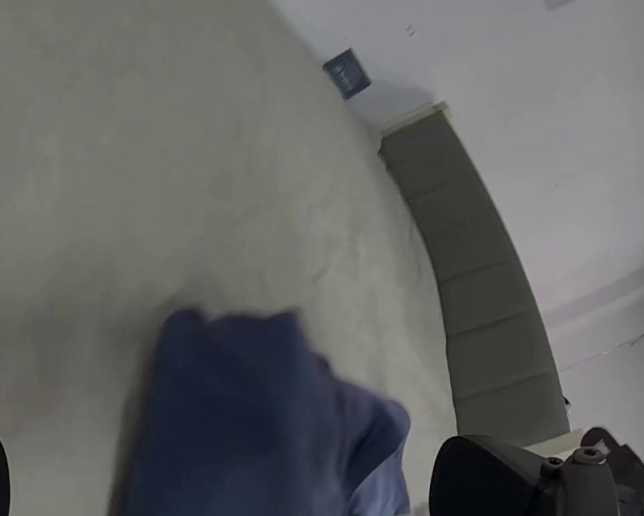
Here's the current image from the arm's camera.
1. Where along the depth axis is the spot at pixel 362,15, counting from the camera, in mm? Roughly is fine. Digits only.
1045
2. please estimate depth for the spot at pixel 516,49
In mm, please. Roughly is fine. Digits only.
1224
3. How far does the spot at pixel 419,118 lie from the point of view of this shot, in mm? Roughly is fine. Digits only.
1347
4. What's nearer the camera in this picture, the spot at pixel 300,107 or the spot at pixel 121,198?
spot at pixel 121,198
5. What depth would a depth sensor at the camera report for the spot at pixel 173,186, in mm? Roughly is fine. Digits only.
205
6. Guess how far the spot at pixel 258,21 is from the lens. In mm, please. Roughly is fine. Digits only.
594
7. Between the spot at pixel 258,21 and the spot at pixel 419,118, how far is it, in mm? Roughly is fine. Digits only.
894
